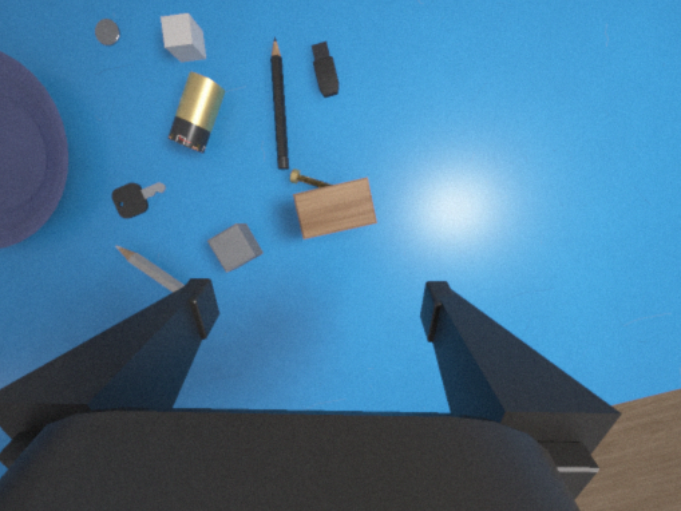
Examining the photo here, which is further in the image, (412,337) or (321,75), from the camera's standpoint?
(412,337)

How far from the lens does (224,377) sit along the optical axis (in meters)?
0.264

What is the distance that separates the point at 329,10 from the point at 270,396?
1.028 feet

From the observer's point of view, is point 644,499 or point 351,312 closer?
point 351,312

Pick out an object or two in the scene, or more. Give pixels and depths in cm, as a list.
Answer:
- pencil (278, 107): 23.1 cm
- block (335, 208): 19.9 cm
- key (134, 198): 25.0 cm
- USB stick (325, 70): 22.8 cm
- bolt (307, 179): 23.6 cm
- battery (197, 113): 21.9 cm

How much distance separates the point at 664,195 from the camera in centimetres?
23.2

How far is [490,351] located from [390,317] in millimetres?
174

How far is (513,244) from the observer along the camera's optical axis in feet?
0.791

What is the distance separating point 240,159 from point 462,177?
17.6cm

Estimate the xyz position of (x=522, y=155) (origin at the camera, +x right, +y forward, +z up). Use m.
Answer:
(0.140, 0.234, 0.076)

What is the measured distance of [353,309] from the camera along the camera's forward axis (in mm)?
253

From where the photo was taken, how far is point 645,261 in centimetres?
23.7

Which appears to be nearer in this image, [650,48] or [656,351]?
[650,48]

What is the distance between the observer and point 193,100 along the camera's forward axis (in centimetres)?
21.7

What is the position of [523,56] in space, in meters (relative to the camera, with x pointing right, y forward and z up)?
(0.136, 0.227, 0.147)

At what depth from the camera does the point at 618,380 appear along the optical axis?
0.813ft

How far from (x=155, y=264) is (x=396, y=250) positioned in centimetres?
20.1

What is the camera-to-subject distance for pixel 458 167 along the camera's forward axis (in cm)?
23.7
